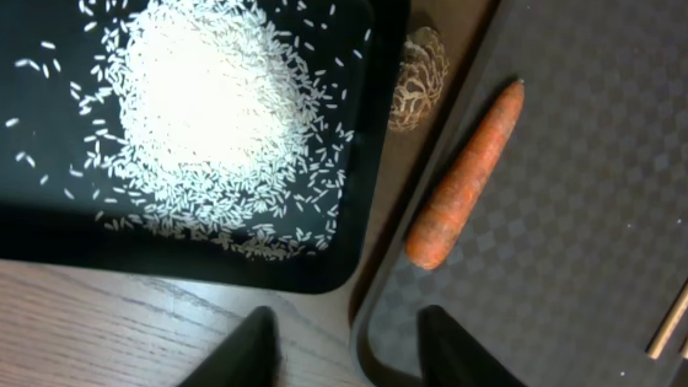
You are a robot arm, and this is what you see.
Could you check if the point at <614, 118> is closer to the camera than 20 centimetres? Return a boolean.
=> false
Along the viewing direction, how far away is the point at <648, 288>?
=> ~31.4 centimetres
How far away from the viewer does the point at <548, 1> sit?
=> ~26.0 centimetres
For my depth test, please say which of the point at <493, 365> and the point at <90, 194> is the farther object.
=> the point at <90, 194>
Checking: how far is the point at <257, 210> from my camera right now?
=> ~24.7 centimetres
Estimate the true distance between the point at <493, 365> and the point at <614, 118>.
=> ~29.0 centimetres
Distance of the point at <648, 288> relative to the point at <90, 194>?
=> ~40.5 centimetres
